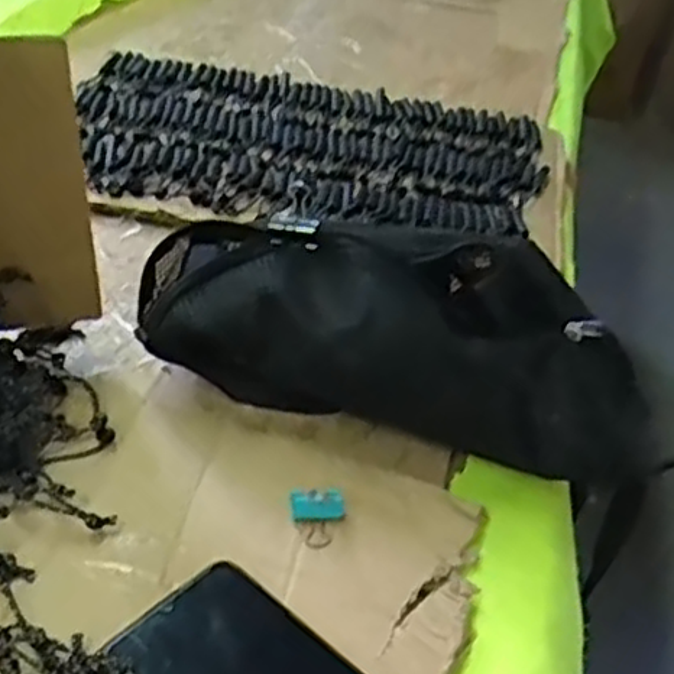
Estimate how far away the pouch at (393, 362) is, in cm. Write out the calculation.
Edge pixels: (142, 271), (645, 398)
True size ≈ 28.1 cm
Size in the image = √((645 − 142)² + (398 − 271)²) = 519 px
Focal length ≈ 880 px
Distance = focal length × true size / size in the image = 880 × 28.1 / 519 = 47.6 cm
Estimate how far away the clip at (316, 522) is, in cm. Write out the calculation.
Edge pixels: (317, 489), (317, 548)
True size ≈ 2.9 cm
Size in the image = 548 − 489 = 59 px
Distance = focal length × true size / size in the image = 880 × 2.9 / 59 = 43.3 cm
